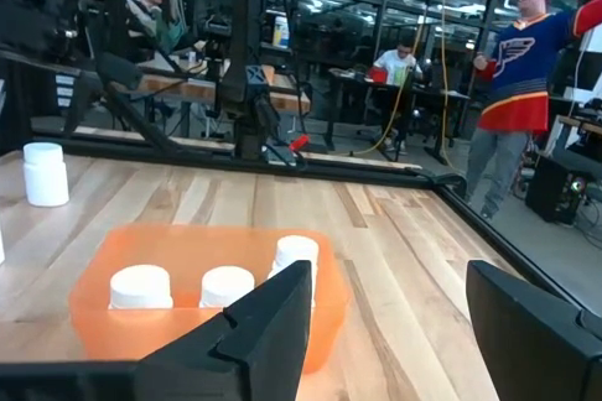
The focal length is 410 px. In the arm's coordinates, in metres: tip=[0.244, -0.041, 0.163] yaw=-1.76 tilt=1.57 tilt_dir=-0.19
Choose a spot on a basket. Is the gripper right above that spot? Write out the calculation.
Basket: pixel (104, 317)
Going straight down, the gripper lands: below the picture
Error right in the picture ≈ -0.153 m
Error up in the picture ≈ 0.110 m
Picture right, in the arm's axes = (cos(yaw), sin(yaw)) = (cos(-1.76), sin(-1.76)) = (-0.188, -0.982)
Picture up, in the arm's axes = (-sin(yaw), cos(yaw)) = (0.982, -0.188)
Move = error right × picture right + error up × picture up = -0.153 × (-0.188, -0.982) + 0.110 × (0.982, -0.188) = (0.137, 0.130) m
Goal = tip + move = (0.244, -0.041) + (0.137, 0.130) = (0.381, 0.089) m
Length of the move = √(0.137² + 0.130²) = 0.189 m
Lined up (within 0.02 m)? 0.189 ≥ 0.02, so no
